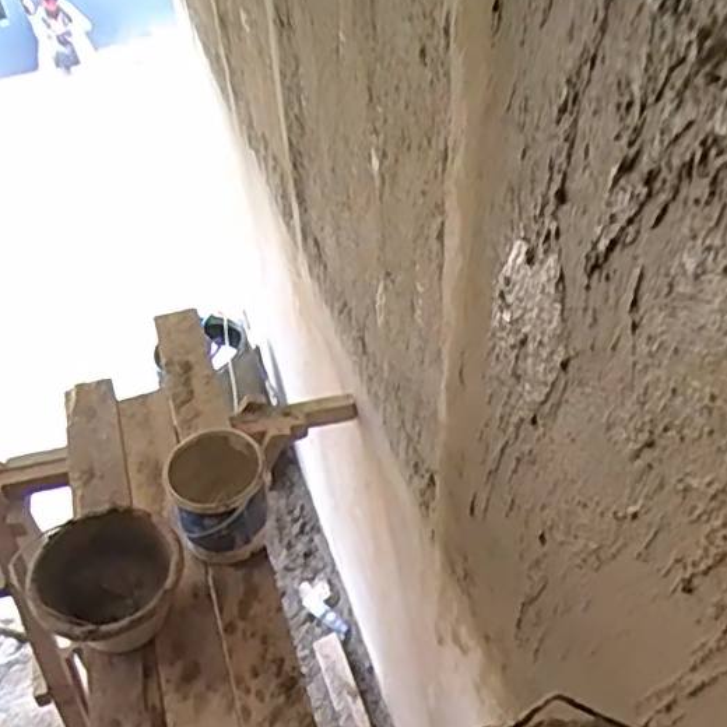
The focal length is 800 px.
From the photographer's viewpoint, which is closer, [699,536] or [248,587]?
[699,536]

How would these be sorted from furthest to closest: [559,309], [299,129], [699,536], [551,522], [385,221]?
[299,129] > [385,221] > [551,522] > [559,309] > [699,536]

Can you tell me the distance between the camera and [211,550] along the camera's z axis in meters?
1.473

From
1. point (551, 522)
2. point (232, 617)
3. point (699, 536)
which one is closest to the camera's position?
point (699, 536)

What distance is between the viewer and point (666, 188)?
20.53 inches

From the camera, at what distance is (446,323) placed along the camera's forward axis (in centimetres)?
105.7

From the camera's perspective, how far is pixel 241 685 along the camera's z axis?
1347 mm

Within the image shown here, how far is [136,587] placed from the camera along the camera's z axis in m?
1.414

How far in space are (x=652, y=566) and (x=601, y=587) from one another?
13.0 centimetres

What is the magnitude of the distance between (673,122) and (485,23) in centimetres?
26.5

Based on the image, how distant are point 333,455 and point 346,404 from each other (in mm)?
828

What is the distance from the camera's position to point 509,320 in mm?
822

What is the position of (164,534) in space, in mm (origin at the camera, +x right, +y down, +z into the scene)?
(-362, 311, 1430)

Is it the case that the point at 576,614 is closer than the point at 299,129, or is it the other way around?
the point at 576,614

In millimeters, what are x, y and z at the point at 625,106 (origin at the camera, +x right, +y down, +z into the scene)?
(175, -171, 540)

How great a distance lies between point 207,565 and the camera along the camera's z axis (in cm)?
154.0

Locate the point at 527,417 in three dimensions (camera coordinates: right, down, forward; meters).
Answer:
(0.176, 0.058, 0.860)

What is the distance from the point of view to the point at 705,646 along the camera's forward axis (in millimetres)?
633

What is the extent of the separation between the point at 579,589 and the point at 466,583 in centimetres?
52.1

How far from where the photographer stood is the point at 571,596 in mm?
888

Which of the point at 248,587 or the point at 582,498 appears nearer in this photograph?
the point at 582,498

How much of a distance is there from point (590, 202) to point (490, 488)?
0.531m

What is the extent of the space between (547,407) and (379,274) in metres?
0.667
